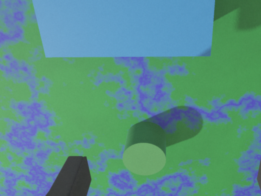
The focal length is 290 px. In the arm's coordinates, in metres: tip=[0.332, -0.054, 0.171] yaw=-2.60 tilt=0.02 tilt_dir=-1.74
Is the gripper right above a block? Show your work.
Block: pixel (125, 27)
Spot straight below the gripper: (171, 88)
Offset right in the picture: about -0.021 m
Offset up in the picture: about 0.060 m
Picture right, in the arm's axes = (cos(yaw), sin(yaw)) = (cos(-2.60), sin(-2.60)) = (-0.857, -0.516)
Picture up, in the arm's axes = (-sin(yaw), cos(yaw)) = (0.516, -0.857)
Move = offset right * picture right + offset up * picture up = -0.021 * (-0.857, -0.516) + 0.060 * (0.516, -0.857) = (0.049, -0.041) m
Target = tip + move = (0.332, -0.054) + (0.049, -0.041) = (0.381, -0.095) m
Distance to move = sqrt(0.049^2 + (-0.041)^2) = 0.064 m
Lined up (within 0.02 m)? 0.064 >= 0.02, so no
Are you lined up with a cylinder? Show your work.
Cylinder: pixel (145, 148)
Spot straight below the gripper: (171, 88)
Offset right in the picture: about -0.018 m
Offset up in the picture: about -0.034 m
Picture right, in the arm's axes = (cos(yaw), sin(yaw)) = (cos(-2.60), sin(-2.60)) = (-0.857, -0.516)
Picture up, in the arm's axes = (-sin(yaw), cos(yaw)) = (0.516, -0.857)
Move = offset right * picture right + offset up * picture up = -0.018 * (-0.857, -0.516) + (-0.034) * (0.516, -0.857) = (-0.002, 0.038) m
Target = tip + move = (0.332, -0.054) + (-0.002, 0.038) = (0.330, -0.016) m
Distance to move = sqrt((-0.002)^2 + 0.038^2) = 0.038 m
Lined up (within 0.02 m)? 0.038 >= 0.02, so no
